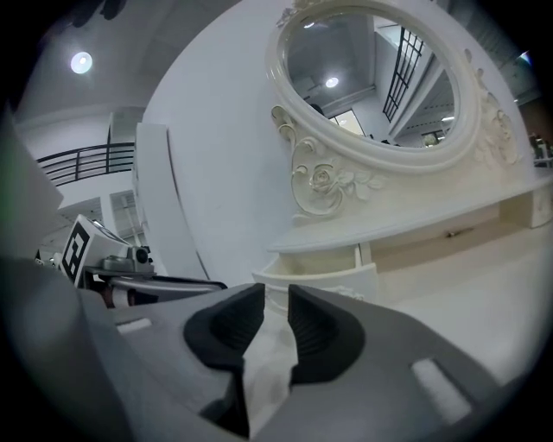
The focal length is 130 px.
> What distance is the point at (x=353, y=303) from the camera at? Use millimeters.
I'd estimate 63 millimeters.
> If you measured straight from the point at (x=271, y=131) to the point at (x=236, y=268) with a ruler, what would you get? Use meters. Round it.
Approximately 0.61 meters.
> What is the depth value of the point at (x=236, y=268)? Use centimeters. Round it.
It's roughly 62 centimeters from the lens.
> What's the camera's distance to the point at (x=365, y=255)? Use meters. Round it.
About 0.17 meters from the camera.
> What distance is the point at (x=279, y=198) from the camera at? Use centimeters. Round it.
The point at (x=279, y=198) sits about 40 centimeters away.
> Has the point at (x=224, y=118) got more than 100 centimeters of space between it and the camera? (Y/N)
N
